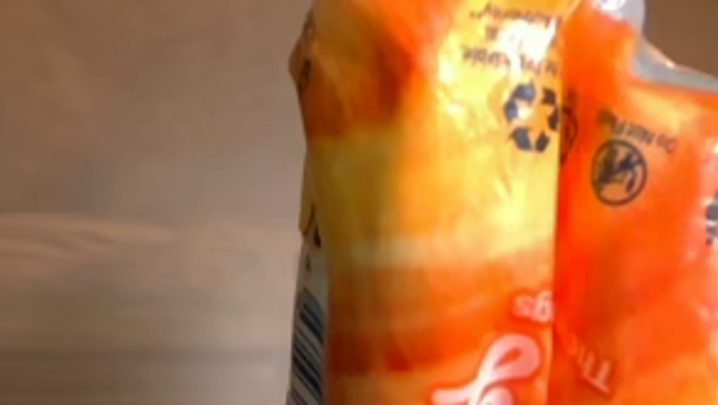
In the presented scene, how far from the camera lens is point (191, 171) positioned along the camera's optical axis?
473 millimetres

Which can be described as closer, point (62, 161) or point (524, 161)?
point (524, 161)

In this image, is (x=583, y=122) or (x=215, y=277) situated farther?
(x=215, y=277)

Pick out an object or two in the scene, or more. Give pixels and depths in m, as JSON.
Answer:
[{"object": "orange packet", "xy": [529, 364], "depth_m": 0.058}]

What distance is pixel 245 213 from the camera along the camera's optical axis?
47.6 centimetres

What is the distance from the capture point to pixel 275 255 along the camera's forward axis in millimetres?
475

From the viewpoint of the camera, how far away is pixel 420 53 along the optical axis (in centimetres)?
5.4

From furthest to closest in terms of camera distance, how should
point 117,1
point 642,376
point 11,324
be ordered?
point 117,1 → point 11,324 → point 642,376

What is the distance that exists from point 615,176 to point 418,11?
0.71 inches

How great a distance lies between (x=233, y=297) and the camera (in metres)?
0.464

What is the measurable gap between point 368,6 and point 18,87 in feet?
1.467

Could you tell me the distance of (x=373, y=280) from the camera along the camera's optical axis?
5.7 cm

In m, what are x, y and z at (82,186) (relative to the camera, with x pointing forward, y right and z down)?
(0.458, -0.151, -0.008)

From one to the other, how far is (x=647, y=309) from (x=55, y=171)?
0.442 meters

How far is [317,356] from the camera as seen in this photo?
0.063m

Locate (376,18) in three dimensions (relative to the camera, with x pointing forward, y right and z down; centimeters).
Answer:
(5.7, 0.1, -1.3)

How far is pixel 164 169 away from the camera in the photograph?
47.1cm

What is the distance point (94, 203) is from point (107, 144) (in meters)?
0.034
